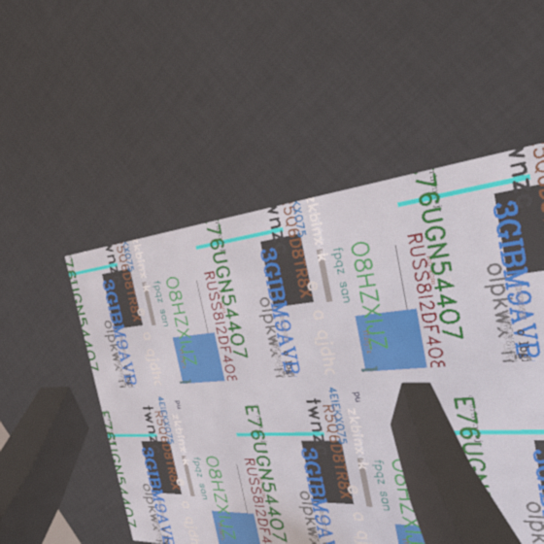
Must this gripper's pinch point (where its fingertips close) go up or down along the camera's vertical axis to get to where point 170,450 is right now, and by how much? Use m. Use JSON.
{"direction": "down", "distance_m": 0.083}

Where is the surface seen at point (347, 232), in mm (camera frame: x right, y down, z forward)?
(39, -20, 216)

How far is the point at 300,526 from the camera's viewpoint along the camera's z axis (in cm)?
25.2

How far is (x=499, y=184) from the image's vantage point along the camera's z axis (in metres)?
0.19

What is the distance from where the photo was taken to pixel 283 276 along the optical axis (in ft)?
0.76

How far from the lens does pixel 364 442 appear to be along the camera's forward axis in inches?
9.02

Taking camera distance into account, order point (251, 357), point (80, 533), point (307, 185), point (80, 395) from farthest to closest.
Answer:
1. point (80, 533)
2. point (80, 395)
3. point (251, 357)
4. point (307, 185)

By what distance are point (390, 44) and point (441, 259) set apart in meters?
0.10

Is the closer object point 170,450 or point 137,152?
point 137,152

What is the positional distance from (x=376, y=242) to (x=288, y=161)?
0.206ft

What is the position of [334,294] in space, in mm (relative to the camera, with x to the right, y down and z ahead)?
(33, 12, 223)

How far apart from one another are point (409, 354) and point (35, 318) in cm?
26.2

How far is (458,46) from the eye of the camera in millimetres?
186

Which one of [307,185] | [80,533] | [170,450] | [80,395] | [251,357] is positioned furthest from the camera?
[80,533]

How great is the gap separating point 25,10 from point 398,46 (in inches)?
9.43

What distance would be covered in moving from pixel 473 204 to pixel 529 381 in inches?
3.39

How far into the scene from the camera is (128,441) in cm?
29.3

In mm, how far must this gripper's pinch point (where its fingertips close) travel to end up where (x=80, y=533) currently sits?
304

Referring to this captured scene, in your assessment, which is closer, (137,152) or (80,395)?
(137,152)

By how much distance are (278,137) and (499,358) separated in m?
0.15

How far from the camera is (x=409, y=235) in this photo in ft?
0.67

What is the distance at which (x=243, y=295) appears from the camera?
9.58 inches

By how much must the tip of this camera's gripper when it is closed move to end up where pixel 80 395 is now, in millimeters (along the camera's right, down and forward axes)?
(-129, 53, 191)

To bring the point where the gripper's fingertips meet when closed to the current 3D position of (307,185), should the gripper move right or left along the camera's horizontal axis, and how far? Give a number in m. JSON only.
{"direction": "right", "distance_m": 0.028}

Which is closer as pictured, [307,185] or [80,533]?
[307,185]

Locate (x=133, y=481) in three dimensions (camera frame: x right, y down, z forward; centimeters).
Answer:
(-9.8, 14.8, 29.7)

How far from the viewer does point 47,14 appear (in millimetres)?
266
